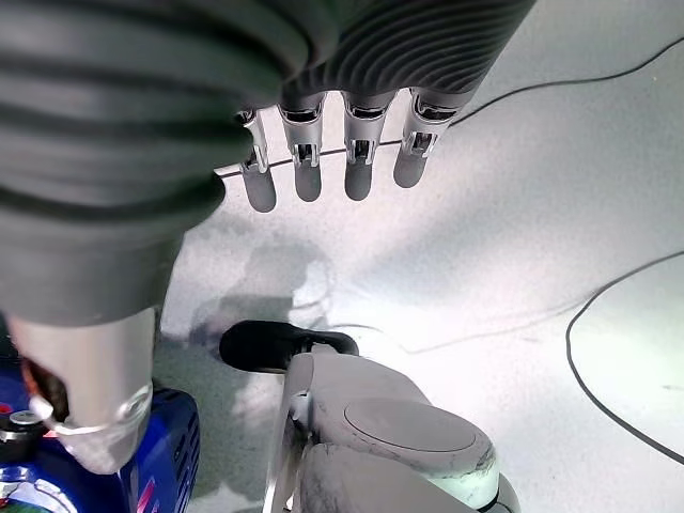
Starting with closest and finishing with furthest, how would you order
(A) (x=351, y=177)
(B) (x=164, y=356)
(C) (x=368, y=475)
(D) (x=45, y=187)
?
(D) (x=45, y=187), (C) (x=368, y=475), (A) (x=351, y=177), (B) (x=164, y=356)

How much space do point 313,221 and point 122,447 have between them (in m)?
0.432

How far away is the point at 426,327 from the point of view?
1.633 ft

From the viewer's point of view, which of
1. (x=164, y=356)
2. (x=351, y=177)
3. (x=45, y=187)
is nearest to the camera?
(x=45, y=187)

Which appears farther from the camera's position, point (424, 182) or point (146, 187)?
point (424, 182)

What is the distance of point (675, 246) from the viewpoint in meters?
0.527

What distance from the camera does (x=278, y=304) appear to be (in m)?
0.488

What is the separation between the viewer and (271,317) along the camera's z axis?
1.597ft

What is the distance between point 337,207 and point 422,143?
14.11 inches

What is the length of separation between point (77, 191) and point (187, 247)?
470 millimetres

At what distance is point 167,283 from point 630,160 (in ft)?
2.337

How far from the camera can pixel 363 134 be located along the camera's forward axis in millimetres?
146

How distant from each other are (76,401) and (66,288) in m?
0.028

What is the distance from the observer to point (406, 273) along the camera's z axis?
0.500 metres

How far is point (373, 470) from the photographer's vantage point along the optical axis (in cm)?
13.6

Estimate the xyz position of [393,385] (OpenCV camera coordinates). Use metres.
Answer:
(0.047, 0.077, 0.228)

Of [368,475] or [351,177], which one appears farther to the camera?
[351,177]

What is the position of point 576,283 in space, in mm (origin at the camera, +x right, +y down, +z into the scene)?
(383, 18, 513)

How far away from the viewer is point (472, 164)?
51.1cm

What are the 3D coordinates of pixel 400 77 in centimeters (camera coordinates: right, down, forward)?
(1.7, -4.5, 7.8)

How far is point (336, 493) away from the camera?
0.127 m

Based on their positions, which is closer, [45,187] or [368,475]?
[45,187]

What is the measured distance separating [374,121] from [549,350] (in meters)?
0.520
